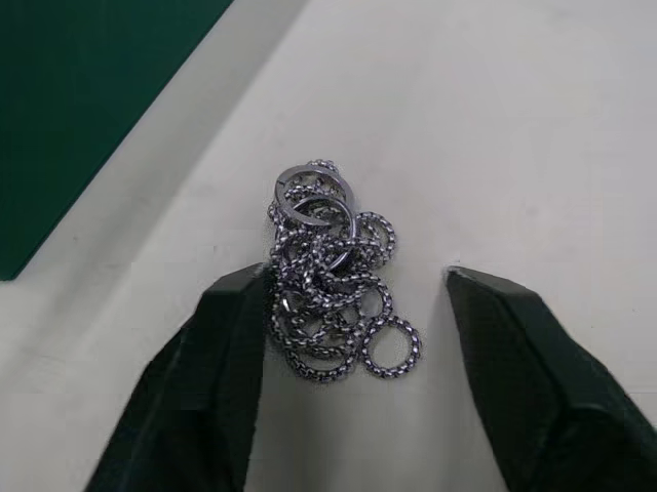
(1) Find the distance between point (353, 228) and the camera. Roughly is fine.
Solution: 11 cm
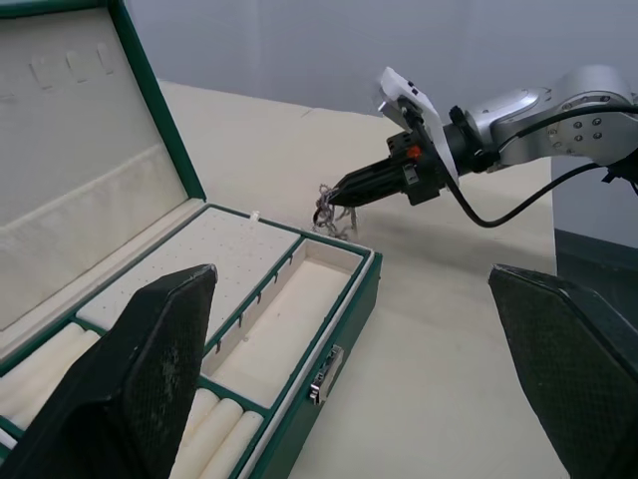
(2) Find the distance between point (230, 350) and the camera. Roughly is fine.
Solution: 24 cm
